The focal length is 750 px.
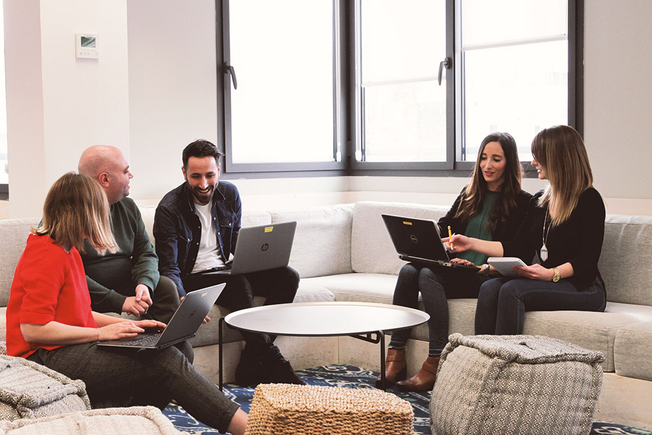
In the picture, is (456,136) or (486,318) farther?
(456,136)

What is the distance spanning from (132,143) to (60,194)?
222 cm

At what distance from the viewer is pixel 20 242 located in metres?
3.33

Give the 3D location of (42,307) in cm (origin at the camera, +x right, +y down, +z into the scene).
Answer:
(-87, 28, 229)

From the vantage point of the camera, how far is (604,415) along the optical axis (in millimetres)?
2994

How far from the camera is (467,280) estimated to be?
3572 mm

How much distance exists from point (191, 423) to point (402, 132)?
3.04 metres

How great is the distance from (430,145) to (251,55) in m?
1.40

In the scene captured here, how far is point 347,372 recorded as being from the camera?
3.83 meters

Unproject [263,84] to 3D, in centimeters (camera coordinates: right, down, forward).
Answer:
(-44, -94, 529)

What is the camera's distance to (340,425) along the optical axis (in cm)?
210

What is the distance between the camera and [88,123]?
13.1ft

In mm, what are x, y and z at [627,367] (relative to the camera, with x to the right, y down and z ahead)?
(1177, 587, 2922)

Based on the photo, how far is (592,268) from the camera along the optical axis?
3312 millimetres

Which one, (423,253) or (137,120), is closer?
(423,253)

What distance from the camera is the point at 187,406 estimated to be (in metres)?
2.43

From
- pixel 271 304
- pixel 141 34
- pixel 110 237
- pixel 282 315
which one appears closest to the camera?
pixel 110 237

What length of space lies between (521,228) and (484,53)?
1.72 meters

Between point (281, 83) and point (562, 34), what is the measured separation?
1.98 metres

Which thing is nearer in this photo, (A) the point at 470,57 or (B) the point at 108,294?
(B) the point at 108,294

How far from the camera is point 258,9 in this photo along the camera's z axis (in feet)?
17.1

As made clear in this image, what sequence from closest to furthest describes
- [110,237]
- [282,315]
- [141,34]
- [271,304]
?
1. [110,237]
2. [282,315]
3. [271,304]
4. [141,34]

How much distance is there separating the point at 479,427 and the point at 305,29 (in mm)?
3635
